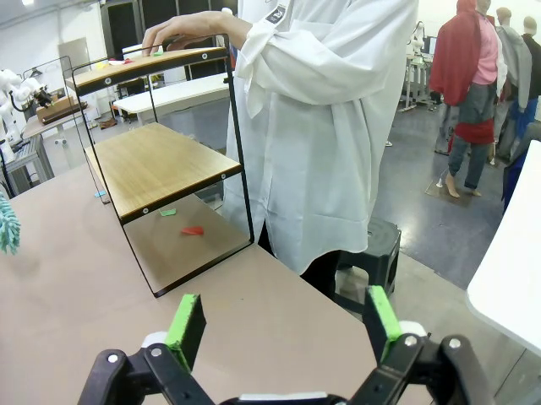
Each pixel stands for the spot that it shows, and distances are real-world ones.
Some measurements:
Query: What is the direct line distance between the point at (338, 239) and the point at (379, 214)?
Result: 1.54 m.
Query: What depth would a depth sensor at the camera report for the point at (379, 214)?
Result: 1.99 m.
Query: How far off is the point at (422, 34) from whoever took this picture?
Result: 3.62 m.
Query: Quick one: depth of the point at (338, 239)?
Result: 0.58 m.
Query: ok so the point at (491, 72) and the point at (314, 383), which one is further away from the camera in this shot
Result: The point at (491, 72).
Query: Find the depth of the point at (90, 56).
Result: 4.60 m.
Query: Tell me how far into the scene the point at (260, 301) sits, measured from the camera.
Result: 0.45 m.
